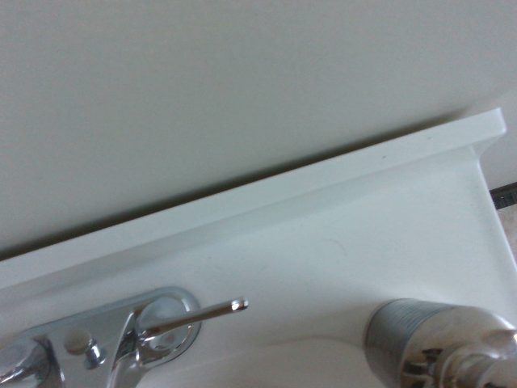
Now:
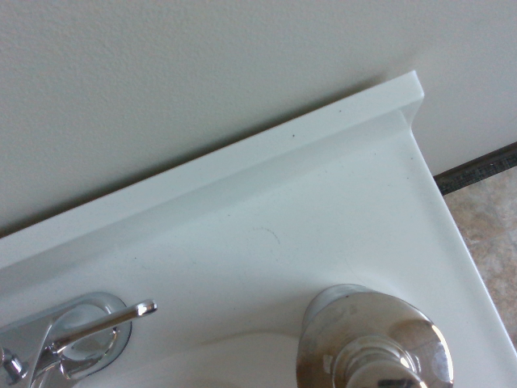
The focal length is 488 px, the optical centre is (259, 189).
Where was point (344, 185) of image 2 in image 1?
[411, 206]
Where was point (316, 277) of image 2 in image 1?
[379, 291]
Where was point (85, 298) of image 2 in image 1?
[161, 292]
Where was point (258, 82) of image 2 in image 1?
[372, 106]
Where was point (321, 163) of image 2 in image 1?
[392, 184]
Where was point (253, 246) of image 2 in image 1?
[322, 256]
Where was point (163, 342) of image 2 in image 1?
[230, 340]
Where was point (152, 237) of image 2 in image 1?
[228, 239]
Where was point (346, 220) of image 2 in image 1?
[411, 239]
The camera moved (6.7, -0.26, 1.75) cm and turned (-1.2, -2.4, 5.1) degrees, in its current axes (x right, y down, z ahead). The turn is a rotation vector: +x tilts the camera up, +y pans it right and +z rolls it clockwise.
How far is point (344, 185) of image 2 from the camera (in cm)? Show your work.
Same point in image 1: (411, 206)
Lens distortion: small
Corrected for the turn = (411, 206) rotated by (1.2, 2.4, -5.1) degrees = (434, 181)
Disparity in x = 434 - 344 = 90 px
Pixels from centre = 434 - 259 = 175 px
Depth = (focal length · move right - pixels from centre · move ahead) / disparity = (488 · 6.7 - 175 · 1.75) / 90 = (3269.6 - 306.25) / 90 = 2963.35 / 90 = 32.9 cm
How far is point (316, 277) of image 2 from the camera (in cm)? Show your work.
Same point in image 1: (379, 291)
Lens distortion: small
Corrected for the turn = (379, 291) rotated by (1.2, 2.4, -5.1) degrees = (409, 269)
Disparity in x = 409 - 316 = 93 px
Pixels from centre = 409 - 259 = 150 px
Depth = (focal length · move right - pixels from centre · move ahead) / disparity = (488 · 6.7 - 150 · 1.75) / 93 = (3269.6 - 262.5) / 93 = 3007.1 / 93 = 32.3 cm
